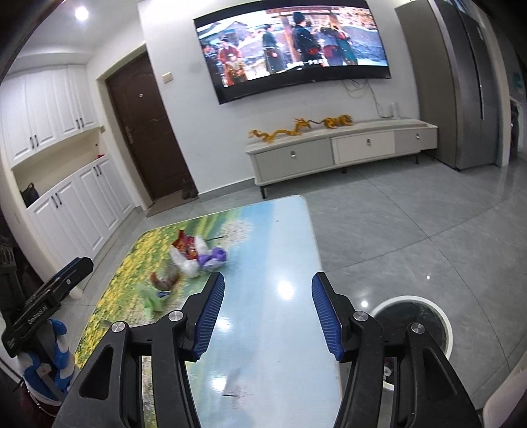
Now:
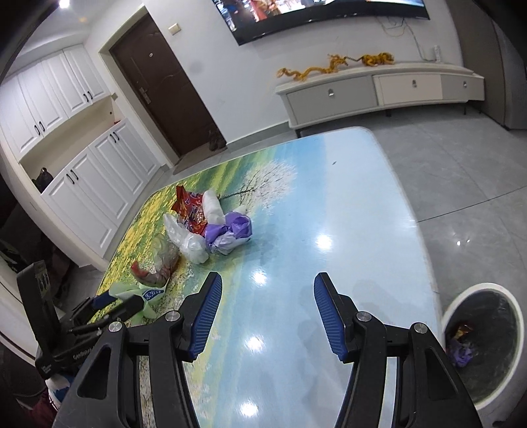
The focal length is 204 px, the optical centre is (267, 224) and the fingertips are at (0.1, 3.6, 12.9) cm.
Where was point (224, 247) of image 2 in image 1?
[211, 267]
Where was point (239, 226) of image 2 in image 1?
[220, 255]
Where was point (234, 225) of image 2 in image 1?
[217, 254]
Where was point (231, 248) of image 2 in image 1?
[215, 267]
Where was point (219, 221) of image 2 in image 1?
[206, 253]
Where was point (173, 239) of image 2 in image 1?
[176, 262]
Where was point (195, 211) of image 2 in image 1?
[188, 247]
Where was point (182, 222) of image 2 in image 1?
[180, 253]
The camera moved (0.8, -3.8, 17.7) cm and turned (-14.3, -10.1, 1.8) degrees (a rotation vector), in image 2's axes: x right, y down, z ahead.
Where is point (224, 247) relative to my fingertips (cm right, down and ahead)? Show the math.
Same point in image 1: (211, 267)
Lens distortion: too large to triangulate
Depth by eye ≈ 22.2 cm
Right of the camera = (x − centre x) × depth ÷ focal length = (224 − 267) × 22.2 ÷ 204 = -4.7 cm
Down from the camera = (y − centre y) × depth ÷ focal length = (247 − 224) × 22.2 ÷ 204 = 2.5 cm
From the fingertips = (right, down, depth) − fingertips = (-4.7, 2.5, 22.2) − (0.1, 3.6, 12.9) = (-4.8, -1.1, 9.3) cm
Between the fingers? no
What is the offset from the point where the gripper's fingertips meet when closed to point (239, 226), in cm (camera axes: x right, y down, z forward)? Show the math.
Same point in image 1: (220, 255)
Lens distortion: too large to triangulate
Depth by eye ≈ 21.0 cm
Right of the camera = (x − centre x) × depth ÷ focal length = (239 − 267) × 21.0 ÷ 204 = -2.9 cm
Down from the camera = (y − centre y) × depth ÷ focal length = (226 − 224) × 21.0 ÷ 204 = 0.2 cm
From the fingertips = (right, down, depth) − fingertips = (-2.9, 0.2, 21.0) − (0.1, 3.6, 12.9) = (-3.0, -3.4, 8.1) cm
Between the fingers? no
